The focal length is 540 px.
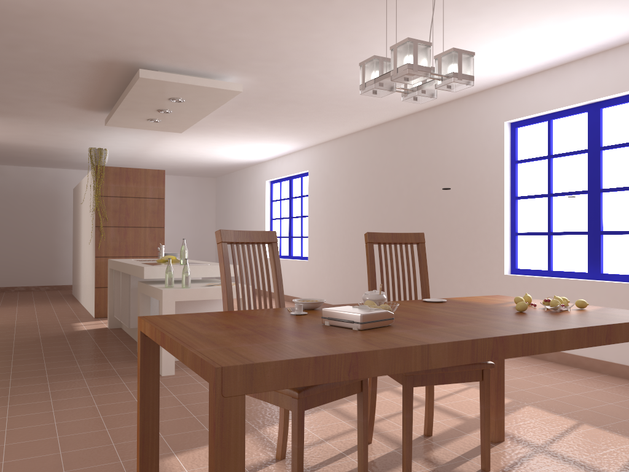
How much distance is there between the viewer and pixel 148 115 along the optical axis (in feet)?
19.2

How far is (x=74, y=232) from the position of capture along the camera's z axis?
10.1 m

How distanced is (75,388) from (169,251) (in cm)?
872

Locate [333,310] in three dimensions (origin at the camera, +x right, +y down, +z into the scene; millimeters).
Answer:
(60, 240, 1752)

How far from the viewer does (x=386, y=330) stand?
5.46ft

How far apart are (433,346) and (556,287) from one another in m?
3.58

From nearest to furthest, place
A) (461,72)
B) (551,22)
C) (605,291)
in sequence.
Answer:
(461,72), (551,22), (605,291)

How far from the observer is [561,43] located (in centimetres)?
407

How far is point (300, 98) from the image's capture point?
18.6 ft

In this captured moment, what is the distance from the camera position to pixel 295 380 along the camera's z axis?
1.26 metres

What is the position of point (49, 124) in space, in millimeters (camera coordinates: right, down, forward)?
(-3387, -1425, 6961)

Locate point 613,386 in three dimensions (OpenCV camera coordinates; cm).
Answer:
(210, 106, 382)

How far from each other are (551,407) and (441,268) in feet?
8.59

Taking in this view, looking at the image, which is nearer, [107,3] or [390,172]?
[107,3]

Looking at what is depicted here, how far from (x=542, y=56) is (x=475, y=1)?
1295mm

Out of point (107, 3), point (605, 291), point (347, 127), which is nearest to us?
point (107, 3)

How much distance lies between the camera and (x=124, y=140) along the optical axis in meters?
8.05

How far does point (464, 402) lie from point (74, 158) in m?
8.69

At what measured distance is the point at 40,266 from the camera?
36.2 feet

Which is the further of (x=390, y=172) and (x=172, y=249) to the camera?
(x=172, y=249)

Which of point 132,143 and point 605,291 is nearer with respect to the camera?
point 605,291

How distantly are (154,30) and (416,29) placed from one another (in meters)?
1.84

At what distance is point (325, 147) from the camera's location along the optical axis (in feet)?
26.7
